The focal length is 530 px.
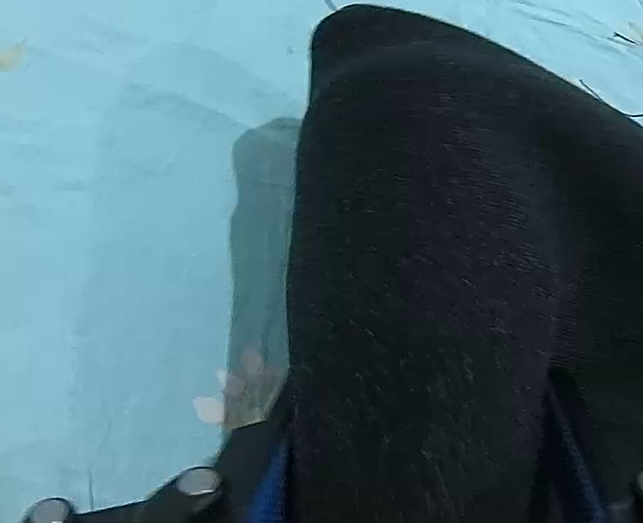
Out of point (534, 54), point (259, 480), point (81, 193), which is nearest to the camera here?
point (259, 480)

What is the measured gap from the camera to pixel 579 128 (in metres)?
0.102

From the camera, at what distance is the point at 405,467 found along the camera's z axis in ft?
0.269

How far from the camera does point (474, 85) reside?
10.2cm

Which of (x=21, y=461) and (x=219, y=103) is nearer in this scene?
(x=21, y=461)

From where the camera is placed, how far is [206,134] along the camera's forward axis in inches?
5.95

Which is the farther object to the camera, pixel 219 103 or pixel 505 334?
pixel 219 103

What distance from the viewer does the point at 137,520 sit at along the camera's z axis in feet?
0.230

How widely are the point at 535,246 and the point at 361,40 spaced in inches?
2.43

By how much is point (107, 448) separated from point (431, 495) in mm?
71

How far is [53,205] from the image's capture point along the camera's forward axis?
125 mm

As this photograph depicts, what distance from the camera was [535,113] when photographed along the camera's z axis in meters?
0.102

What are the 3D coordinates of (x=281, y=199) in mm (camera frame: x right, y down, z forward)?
(-12, -17, 150)

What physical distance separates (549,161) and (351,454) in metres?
0.070

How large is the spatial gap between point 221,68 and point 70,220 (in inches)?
2.78

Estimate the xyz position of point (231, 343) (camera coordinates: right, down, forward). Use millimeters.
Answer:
(-22, 20, 129)

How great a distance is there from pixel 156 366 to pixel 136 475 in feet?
0.086

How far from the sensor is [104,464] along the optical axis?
0.343 feet

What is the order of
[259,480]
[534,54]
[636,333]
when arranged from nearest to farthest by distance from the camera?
[259,480] < [636,333] < [534,54]

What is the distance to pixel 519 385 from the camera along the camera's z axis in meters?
0.088

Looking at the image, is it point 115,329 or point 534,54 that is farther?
point 534,54

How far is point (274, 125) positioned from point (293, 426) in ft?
0.326

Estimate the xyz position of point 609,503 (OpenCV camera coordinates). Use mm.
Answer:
(42, 38, 67)
